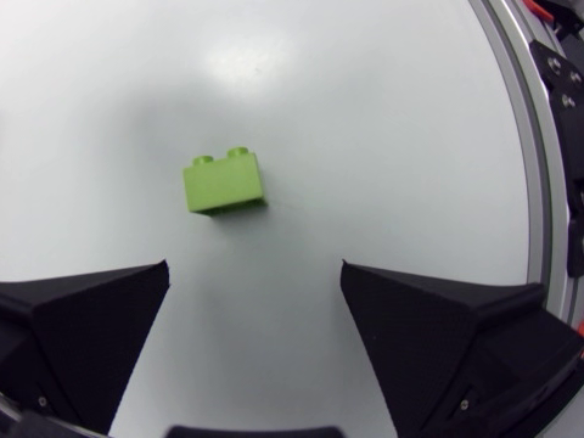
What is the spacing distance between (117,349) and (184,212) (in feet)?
0.293

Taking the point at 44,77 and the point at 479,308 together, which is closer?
the point at 479,308

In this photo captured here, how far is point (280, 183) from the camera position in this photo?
0.460 ft

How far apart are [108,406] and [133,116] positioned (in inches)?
6.09

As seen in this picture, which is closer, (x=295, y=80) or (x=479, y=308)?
(x=479, y=308)

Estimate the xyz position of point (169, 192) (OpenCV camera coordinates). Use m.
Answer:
(-0.066, -0.014, 0.138)

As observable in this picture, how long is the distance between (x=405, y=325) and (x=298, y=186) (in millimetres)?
90

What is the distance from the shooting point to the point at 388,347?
7.5cm

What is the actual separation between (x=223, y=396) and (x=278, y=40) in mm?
216

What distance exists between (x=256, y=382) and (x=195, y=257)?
7.9 cm

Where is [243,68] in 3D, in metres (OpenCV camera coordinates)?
(-0.026, -0.088, 0.142)

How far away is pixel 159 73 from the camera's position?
14.1cm

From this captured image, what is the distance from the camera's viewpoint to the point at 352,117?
0.468 ft

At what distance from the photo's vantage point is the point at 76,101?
0.456 feet

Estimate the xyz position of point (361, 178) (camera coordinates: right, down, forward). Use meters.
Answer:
(0.037, -0.021, 0.141)

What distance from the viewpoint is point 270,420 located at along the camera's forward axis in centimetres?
13.4

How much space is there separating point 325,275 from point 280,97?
0.098 m

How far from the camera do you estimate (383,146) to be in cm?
14.2

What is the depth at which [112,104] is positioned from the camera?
140 mm

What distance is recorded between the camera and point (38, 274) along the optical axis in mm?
133
